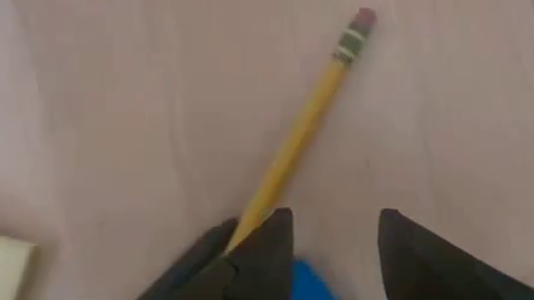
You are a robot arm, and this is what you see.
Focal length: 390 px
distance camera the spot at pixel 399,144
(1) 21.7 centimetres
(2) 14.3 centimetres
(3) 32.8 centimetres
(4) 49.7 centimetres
(2) 14.3 centimetres
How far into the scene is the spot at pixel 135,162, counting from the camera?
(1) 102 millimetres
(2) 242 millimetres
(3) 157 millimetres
(3) 157 millimetres
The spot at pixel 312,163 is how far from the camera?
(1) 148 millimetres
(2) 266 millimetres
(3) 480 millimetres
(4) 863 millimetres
(1) 148 millimetres
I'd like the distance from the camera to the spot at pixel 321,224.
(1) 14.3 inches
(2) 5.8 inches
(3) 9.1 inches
(2) 5.8 inches
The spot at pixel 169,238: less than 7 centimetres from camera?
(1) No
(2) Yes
(1) No
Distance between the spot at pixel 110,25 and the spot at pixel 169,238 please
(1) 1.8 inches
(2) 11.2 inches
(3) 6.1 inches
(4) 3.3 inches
(4) 3.3 inches
